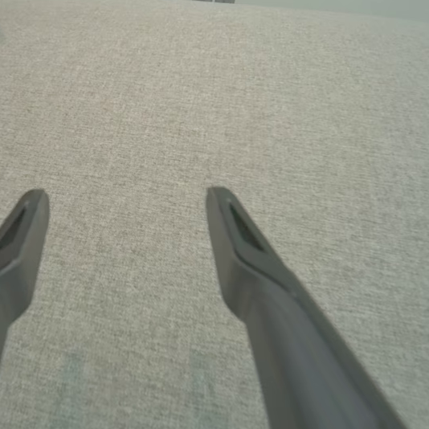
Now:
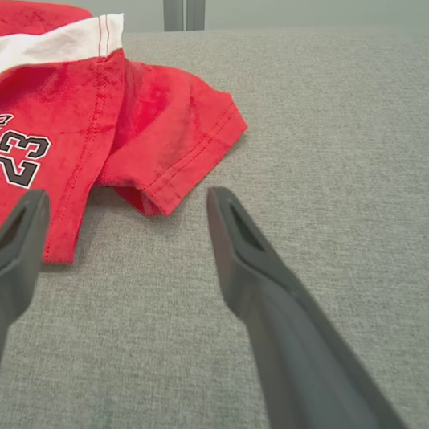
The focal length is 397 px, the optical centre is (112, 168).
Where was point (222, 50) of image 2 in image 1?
[263, 28]
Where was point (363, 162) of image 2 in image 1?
[415, 173]
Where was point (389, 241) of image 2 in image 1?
out of view
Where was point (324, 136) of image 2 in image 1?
[374, 138]
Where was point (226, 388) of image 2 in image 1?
[253, 412]
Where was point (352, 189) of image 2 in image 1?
[402, 202]
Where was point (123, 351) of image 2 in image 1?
[140, 357]
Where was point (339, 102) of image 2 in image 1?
[390, 102]
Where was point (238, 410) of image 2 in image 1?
out of view
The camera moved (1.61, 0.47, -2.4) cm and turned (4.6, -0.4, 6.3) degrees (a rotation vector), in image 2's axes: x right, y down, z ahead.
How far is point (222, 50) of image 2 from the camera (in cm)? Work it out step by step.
Same point in image 1: (263, 28)
Lens distortion: small
Without the rotation = (263, 28) rotated by (-4.6, 0.4, -6.3) degrees = (248, 47)
Parallax in x = 248 - 222 = 26 px
Pixels from centre = 248 - 112 = 136 px
Depth = (focal length * move right - pixels from centre * move ahead) / parallax = (397 * 1.61 - 136 * (-2.4)) / 26 = (639.17 - (-326.4)) / 26 = 965.57 / 26 = 37.1 cm
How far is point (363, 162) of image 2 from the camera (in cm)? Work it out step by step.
Same point in image 1: (415, 173)
Lens distortion: too large to triangulate
Depth by eye: about 23.3 cm
